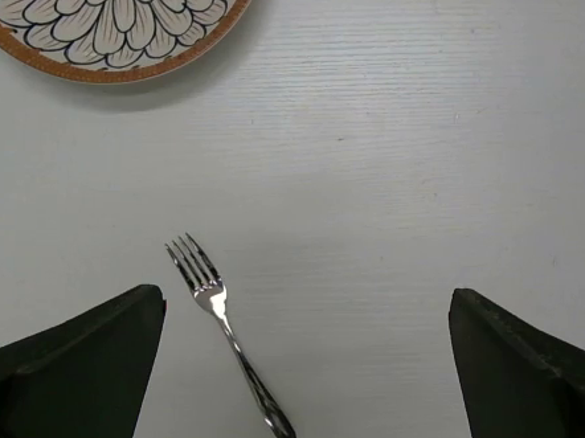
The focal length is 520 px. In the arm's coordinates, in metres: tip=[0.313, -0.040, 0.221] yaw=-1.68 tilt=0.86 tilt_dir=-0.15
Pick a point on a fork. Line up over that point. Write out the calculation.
Fork: pixel (201, 275)
Where the gripper would land: (302, 258)
Error right in the picture ≈ -0.070 m
Error up in the picture ≈ -0.013 m
Picture right, in the arm's axes = (cos(yaw), sin(yaw)) = (cos(-1.68), sin(-1.68)) = (-0.109, -0.994)
Picture up, in the arm's axes = (-sin(yaw), cos(yaw)) = (0.994, -0.109)
Move = error right × picture right + error up × picture up = -0.070 × (-0.109, -0.994) + (-0.013) × (0.994, -0.109) = (-0.005, 0.071) m
Target = tip + move = (0.313, -0.040) + (-0.005, 0.071) = (0.308, 0.031) m
Distance to move = √((-0.005)² + 0.071²) = 0.071 m
Lined up before the move (within 0.02 m)? 0.071 ≥ 0.02, so no
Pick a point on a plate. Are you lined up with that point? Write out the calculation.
Plate: pixel (98, 0)
Where the gripper would land: (302, 258)
Error right in the picture ≈ -0.137 m
Error up in the picture ≈ 0.172 m
Picture right, in the arm's axes = (cos(yaw), sin(yaw)) = (cos(-1.68), sin(-1.68)) = (-0.109, -0.994)
Picture up, in the arm's axes = (-sin(yaw), cos(yaw)) = (0.994, -0.109)
Move = error right × picture right + error up × picture up = -0.137 × (-0.109, -0.994) + 0.172 × (0.994, -0.109) = (0.186, 0.117) m
Target = tip + move = (0.313, -0.040) + (0.186, 0.117) = (0.499, 0.077) m
Distance to move = √(0.186² + 0.117²) = 0.220 m
Lined up (within 0.02 m)? 0.220 ≥ 0.02, so no
